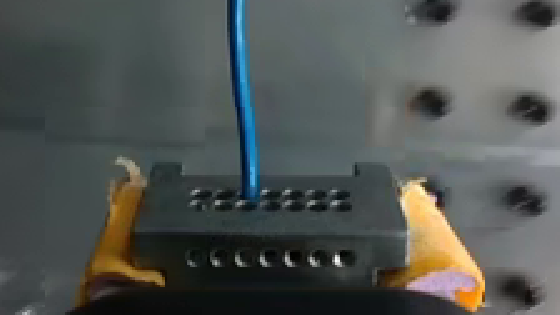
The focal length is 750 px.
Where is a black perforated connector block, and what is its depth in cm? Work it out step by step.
Pixel: (318, 236)
Edge pixels: (136, 226), (406, 226)
Size in the image = 406 - 136 = 270 px
Physical size ~ 3.9 cm
Distance = focal length * physical size / size in the image = 750 * 3.9 / 270 = 10.8 cm
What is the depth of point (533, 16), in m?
0.231
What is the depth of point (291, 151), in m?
0.245
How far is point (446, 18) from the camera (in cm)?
23.4
